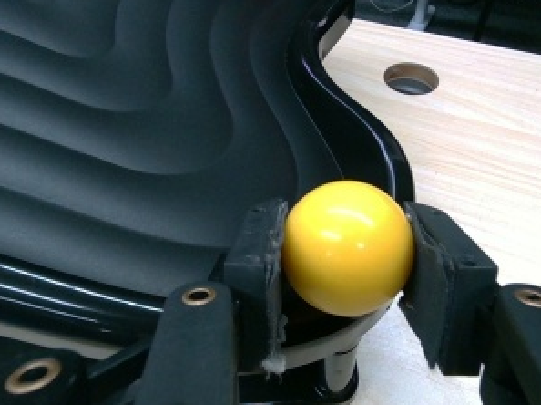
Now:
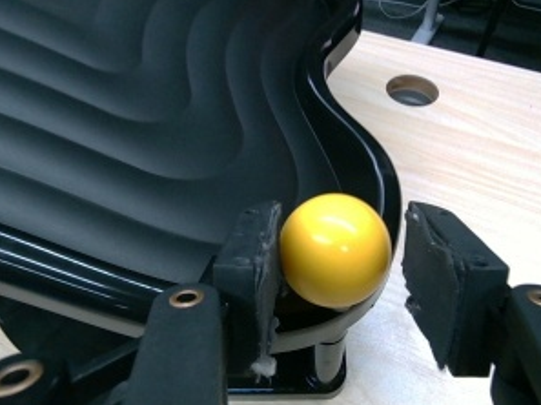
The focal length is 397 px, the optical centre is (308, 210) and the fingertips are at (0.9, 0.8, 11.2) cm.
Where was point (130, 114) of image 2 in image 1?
[102, 102]
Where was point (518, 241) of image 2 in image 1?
[532, 233]
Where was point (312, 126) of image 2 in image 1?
[309, 112]
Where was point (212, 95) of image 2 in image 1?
[196, 81]
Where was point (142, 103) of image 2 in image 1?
[117, 90]
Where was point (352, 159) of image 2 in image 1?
[356, 145]
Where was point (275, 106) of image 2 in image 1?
[267, 94]
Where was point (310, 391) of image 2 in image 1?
[319, 401]
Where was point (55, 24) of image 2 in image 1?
[11, 6]
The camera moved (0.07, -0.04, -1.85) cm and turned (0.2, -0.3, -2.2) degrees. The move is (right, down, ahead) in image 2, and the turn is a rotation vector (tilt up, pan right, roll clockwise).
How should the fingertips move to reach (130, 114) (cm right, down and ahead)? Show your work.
In image 1: (102, 102)
Lens distortion: small
Without the rotation = (102, 102) rotated by (-0.2, 0.3, 2.2) degrees = (109, 96)
Parallax in x = 109 - 130 = -21 px
Pixels from centre = 109 - 308 = -199 px
Depth = (focal length * move right - pixels from centre * move ahead) / parallax = (397 * 0.07 - (-199) * (-1.85)) / (-21) = (27.79 - 368.15) / (-21) = -340.36 / (-21) = 16.2 cm
Right of the camera = (x - centre x) * depth / focal length = (130 - 308) * 16.2 / 397 = -7.3 cm
Down from the camera = (y - centre y) * depth / focal length = (114 - 210) * 16.2 / 397 = -3.9 cm
From the fingertips = (right, down, depth) - fingertips = (-7.3, -3.9, 16.2) - (0.9, 0.8, 11.2) = (-8.2, -4.7, 5.0) cm
Between the fingers? no
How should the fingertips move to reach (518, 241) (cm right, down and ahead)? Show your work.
In image 1: (532, 233)
Lens distortion: small
Without the rotation = (532, 233) rotated by (-0.2, 0.3, 2.2) degrees = (534, 243)
Parallax in x = 534 - 518 = 16 px
Pixels from centre = 534 - 308 = 226 px
Depth = (focal length * move right - pixels from centre * move ahead) / parallax = (397 * 0.07 - 226 * (-1.85)) / 16 = (27.79 - (-418.1)) / 16 = 445.89 / 16 = 27.9 cm
Right of the camera = (x - centre x) * depth / focal length = (518 - 308) * 27.9 / 397 = 14.8 cm
Down from the camera = (y - centre y) * depth / focal length = (241 - 210) * 27.9 / 397 = 2.2 cm
From the fingertips = (right, down, depth) - fingertips = (14.8, 2.2, 27.9) - (0.9, 0.8, 11.2) = (13.9, 1.4, 16.7) cm
Between the fingers? no
